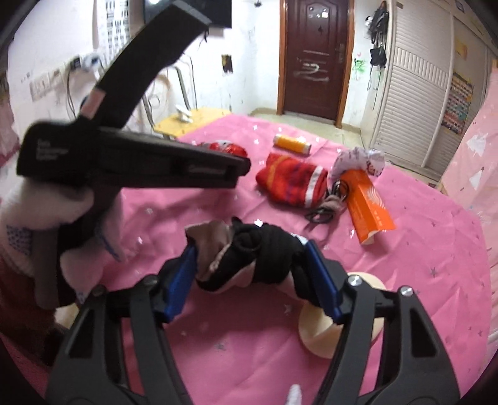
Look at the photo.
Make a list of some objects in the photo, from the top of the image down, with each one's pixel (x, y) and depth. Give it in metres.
1. yellow cylindrical tube: [286, 142], 0.276 m
2. white patterned cloth: [372, 162], 0.190 m
3. red striped sock: [289, 180], 0.205 m
4. black bundled cord: [322, 214], 0.183 m
5. orange box: [370, 216], 0.161 m
6. beige round disc: [318, 332], 0.095 m

